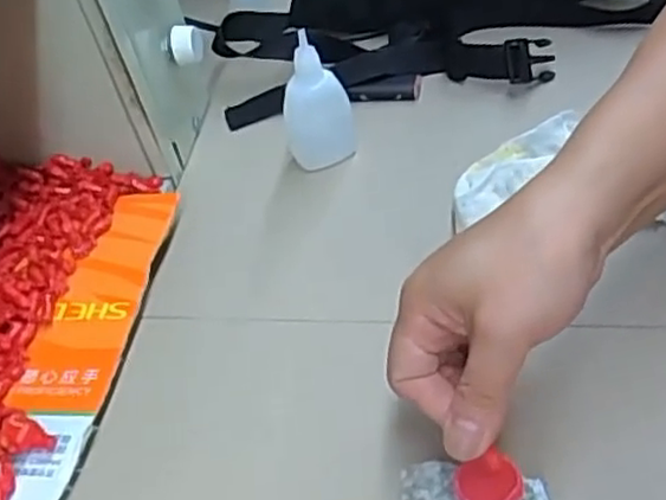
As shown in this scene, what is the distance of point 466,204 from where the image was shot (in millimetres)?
444

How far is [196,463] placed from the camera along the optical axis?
1.241 ft

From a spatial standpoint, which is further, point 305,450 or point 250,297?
point 250,297

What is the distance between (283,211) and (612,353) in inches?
8.60

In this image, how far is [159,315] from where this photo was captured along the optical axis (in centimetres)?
44.4

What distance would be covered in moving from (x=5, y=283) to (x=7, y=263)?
2.4 cm

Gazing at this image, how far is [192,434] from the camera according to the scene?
389 mm

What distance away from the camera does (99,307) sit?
442 mm

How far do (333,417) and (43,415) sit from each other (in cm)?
14.0

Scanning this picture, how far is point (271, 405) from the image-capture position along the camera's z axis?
0.40 metres

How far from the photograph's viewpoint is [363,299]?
0.44 meters

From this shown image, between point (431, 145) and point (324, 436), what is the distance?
9.22 inches

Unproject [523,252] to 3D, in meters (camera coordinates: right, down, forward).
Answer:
(0.071, 0.001, 0.288)

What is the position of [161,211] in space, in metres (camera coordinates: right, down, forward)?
(-0.103, -0.024, 0.489)

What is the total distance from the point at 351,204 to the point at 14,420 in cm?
22.5

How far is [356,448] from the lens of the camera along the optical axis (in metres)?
0.37

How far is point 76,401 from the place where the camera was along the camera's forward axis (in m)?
0.40

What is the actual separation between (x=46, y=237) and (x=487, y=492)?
11.82 inches

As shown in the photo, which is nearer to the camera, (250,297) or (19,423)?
(19,423)

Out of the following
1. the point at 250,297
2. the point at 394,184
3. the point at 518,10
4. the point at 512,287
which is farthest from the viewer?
the point at 518,10

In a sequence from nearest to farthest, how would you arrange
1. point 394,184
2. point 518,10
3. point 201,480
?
point 201,480
point 394,184
point 518,10

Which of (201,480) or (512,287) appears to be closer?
(512,287)

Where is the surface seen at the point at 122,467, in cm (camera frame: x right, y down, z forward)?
(-9.6, 10.0, 37.8)
